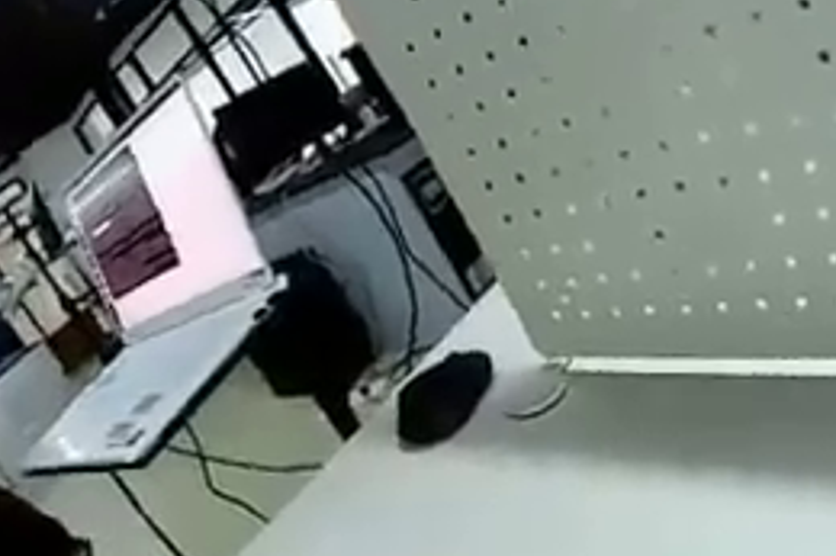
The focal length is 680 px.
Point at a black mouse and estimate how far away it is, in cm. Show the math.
Pixel: (442, 393)
Edge pixels: (398, 430), (489, 369)
Size in the image = sqrt((489 - 398)^2 + (430 - 369)^2) = 110 px
True size ≈ 8.8 cm
Depth = focal length * true size / size in the image = 680 * 8.8 / 110 = 54.4 cm
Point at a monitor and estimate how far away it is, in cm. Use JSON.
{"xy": [155, 213], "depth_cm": 76.4}
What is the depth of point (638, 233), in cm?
36.2
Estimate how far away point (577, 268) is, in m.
0.42
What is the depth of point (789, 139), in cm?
25.6
